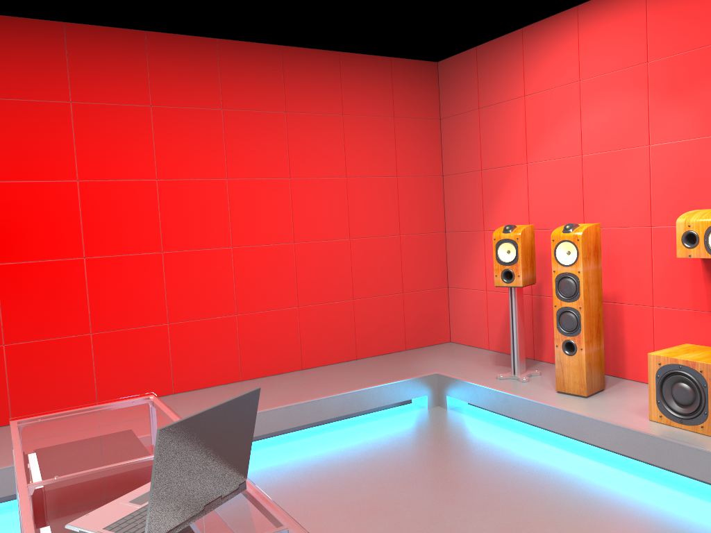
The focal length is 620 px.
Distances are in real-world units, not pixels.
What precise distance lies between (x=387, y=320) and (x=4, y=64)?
3.30 meters

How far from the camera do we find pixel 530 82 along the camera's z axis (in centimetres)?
454

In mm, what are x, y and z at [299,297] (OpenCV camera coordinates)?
(-436, 241, 4806)

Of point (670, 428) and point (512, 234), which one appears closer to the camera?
point (670, 428)

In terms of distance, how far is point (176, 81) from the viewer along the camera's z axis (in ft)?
14.0

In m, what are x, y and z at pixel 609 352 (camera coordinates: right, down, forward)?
(1.71, 0.58, 4.15)

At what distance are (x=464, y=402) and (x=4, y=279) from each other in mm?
3186

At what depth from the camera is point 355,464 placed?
139 inches

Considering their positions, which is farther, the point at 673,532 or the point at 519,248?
the point at 519,248

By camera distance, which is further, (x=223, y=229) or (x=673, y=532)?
(x=223, y=229)

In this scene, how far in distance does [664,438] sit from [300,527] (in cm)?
228

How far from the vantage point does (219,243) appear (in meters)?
4.46

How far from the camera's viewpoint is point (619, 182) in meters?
3.98

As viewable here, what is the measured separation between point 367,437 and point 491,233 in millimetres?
2019

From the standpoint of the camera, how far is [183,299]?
14.2ft

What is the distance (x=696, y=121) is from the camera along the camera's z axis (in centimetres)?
352

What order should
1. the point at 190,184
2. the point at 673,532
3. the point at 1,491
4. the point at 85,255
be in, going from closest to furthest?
the point at 673,532, the point at 1,491, the point at 85,255, the point at 190,184

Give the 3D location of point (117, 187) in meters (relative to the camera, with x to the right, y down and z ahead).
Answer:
(-1.58, -0.52, 4.09)

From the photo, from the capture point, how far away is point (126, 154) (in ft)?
13.5

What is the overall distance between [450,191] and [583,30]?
5.72 ft

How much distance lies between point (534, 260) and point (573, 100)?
1127mm

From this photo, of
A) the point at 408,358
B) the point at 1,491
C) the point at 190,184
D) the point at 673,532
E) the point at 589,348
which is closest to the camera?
the point at 673,532

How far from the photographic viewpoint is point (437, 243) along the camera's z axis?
5.48 meters
